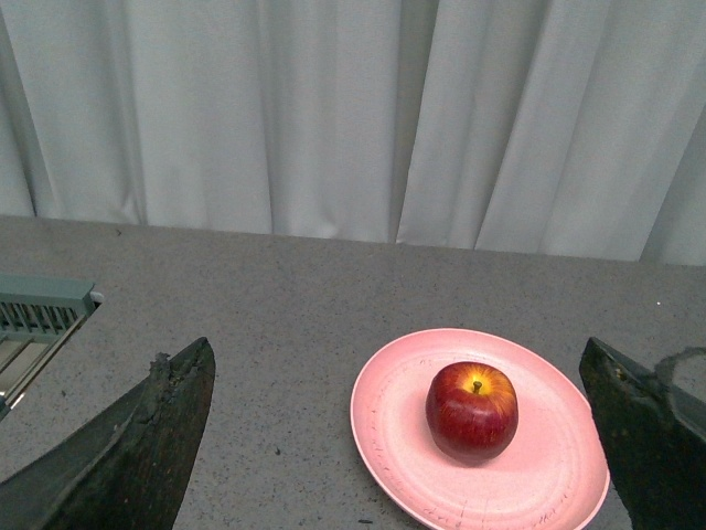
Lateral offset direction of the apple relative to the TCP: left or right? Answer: For alignment with the apple, the direction of travel is right.
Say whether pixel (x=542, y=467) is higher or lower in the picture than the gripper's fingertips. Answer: In the picture, pixel (x=542, y=467) appears lower than the gripper's fingertips.
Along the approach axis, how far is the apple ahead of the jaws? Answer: The along-axis distance from the fingertips to the apple works out to 17.8 cm.
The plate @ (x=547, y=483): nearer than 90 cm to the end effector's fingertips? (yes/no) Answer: yes
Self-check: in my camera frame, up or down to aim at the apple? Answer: Pointing the TCP at the apple means moving it in the image down.
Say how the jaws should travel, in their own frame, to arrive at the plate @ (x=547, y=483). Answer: Measured from the fingertips in the gripper frame, the plate @ (x=547, y=483) lies 15.6 cm right, 27.3 cm down and 15.1 cm forward.
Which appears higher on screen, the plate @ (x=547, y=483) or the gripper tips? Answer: In the photo, the gripper tips appear higher than the plate @ (x=547, y=483).
